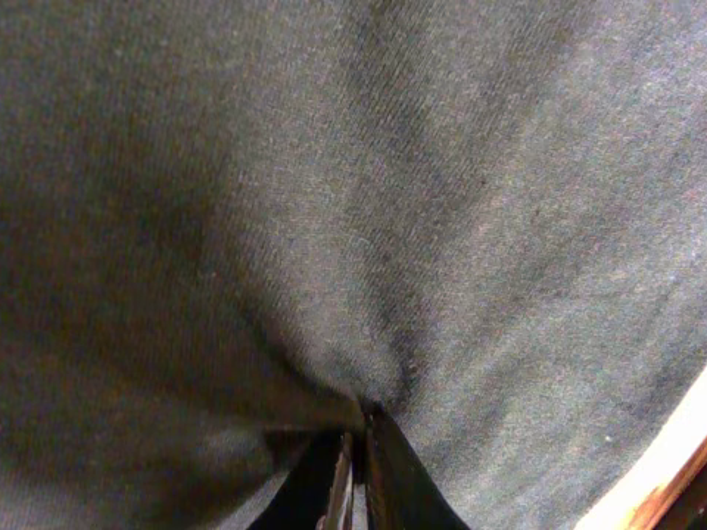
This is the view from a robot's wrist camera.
What's the depth to pixel (588, 371)?
a: 1.6 centimeters
b: 3.0 centimeters
c: 11.0 centimeters
d: 5.7 centimeters
=> c
the camera and pixel (15, 259) less than 3 centimeters apart?
a: Yes
b: No
=> b
Please tell me the depth of pixel (617, 498) as seen from the camera.
a: 14.7 centimeters
b: 31.0 centimeters
=> a
Give me the depth of pixel (573, 153).
a: 8.3 centimeters
b: 25.6 centimeters
c: 4.8 centimeters
d: 14.6 centimeters
=> a
What's the distance to pixel (501, 393) from the camera position?
a: 20.5 centimeters
b: 28.8 centimeters
c: 10.4 centimeters
d: 14.6 centimeters
=> c
